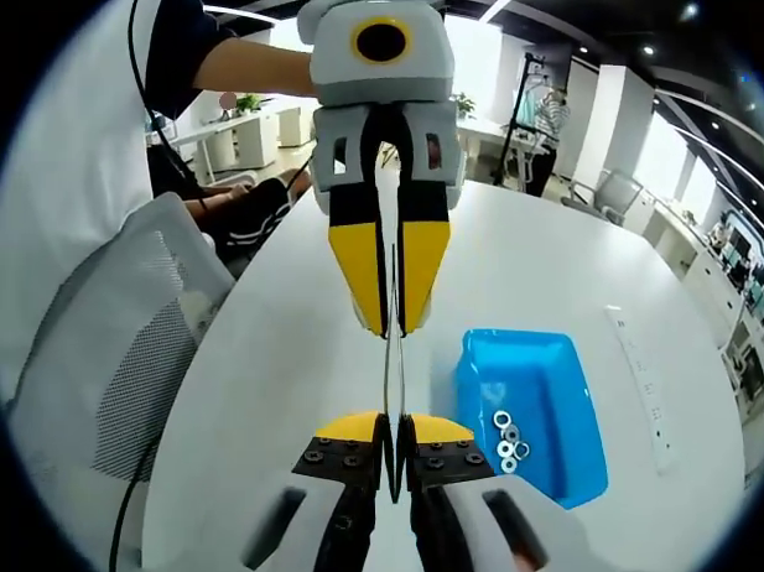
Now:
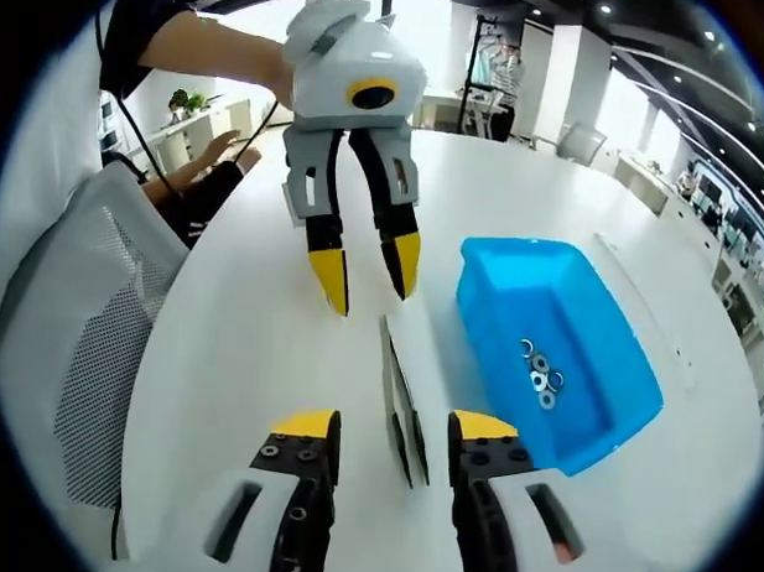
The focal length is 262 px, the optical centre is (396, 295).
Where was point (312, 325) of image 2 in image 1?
[336, 376]
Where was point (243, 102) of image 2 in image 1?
[293, 109]
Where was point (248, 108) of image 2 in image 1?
[298, 116]
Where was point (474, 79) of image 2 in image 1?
[519, 119]
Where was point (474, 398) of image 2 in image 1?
hidden
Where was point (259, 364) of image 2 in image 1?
[291, 400]
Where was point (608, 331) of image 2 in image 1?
[577, 416]
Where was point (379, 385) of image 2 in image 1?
hidden
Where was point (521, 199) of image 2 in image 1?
[540, 270]
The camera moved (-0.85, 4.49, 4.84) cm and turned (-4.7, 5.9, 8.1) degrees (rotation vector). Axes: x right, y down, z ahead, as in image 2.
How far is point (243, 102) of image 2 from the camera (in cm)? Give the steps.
In image 1: (293, 109)
Lens distortion: too large to triangulate
Estimated depth ≈ 249.2 cm
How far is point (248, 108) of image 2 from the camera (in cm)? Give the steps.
In image 1: (298, 116)
Lens distortion: too large to triangulate
Estimated depth ≈ 260.6 cm
